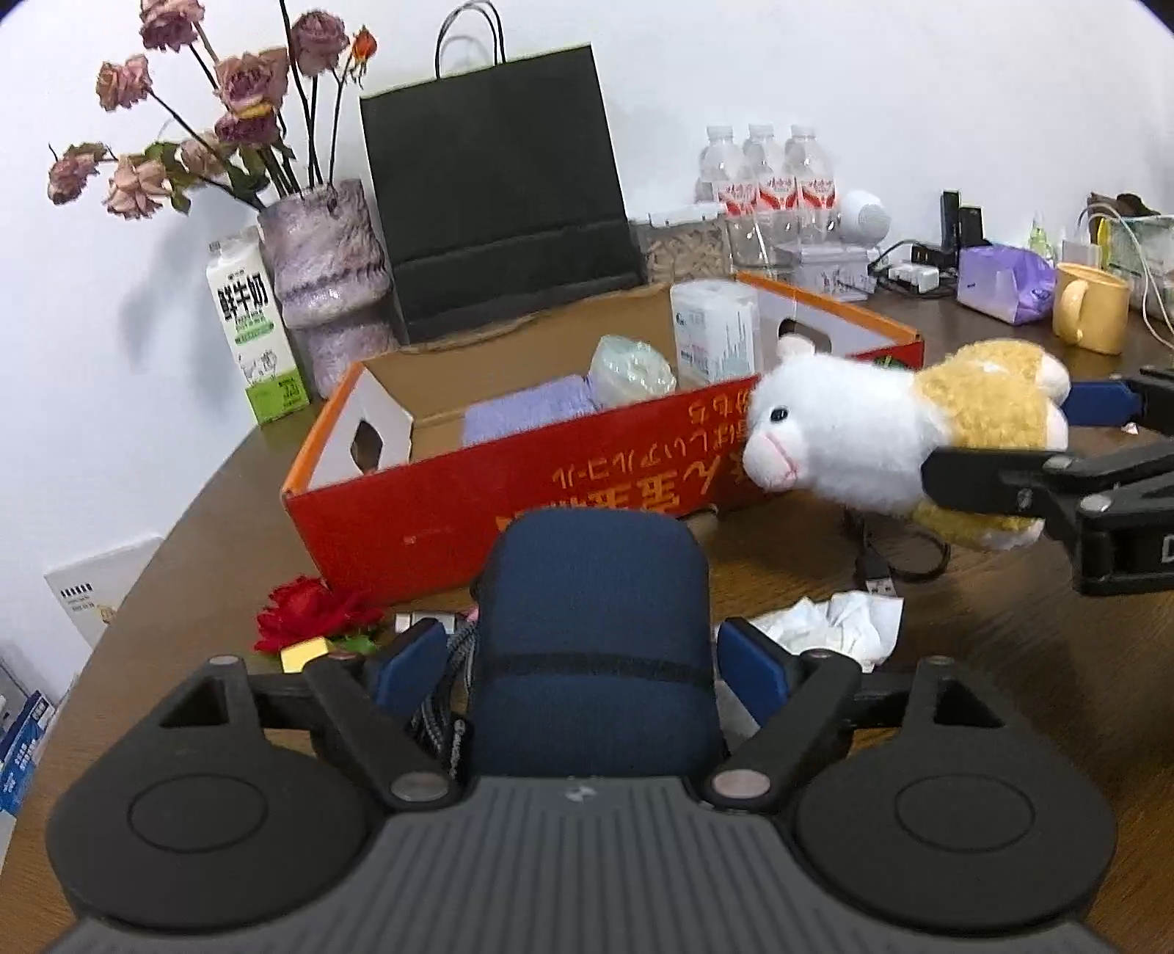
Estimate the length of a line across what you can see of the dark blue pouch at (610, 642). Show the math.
Actual span ≈ 5.4 cm
Edges: (475, 645), (710, 640)
Span in the image = sqrt((710 - 475)^2 + (645 - 640)^2) = 235 px
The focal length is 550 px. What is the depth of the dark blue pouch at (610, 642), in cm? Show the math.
Depth = focal length * actual span / span in the image = 550 * 5.4 / 235 = 12.6 cm
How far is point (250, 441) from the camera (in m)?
0.538
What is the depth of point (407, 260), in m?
0.523
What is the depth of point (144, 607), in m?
0.290
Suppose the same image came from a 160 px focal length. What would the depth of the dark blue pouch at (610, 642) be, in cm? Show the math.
Depth = focal length * actual span / span in the image = 160 * 5.4 / 235 = 3.7 cm
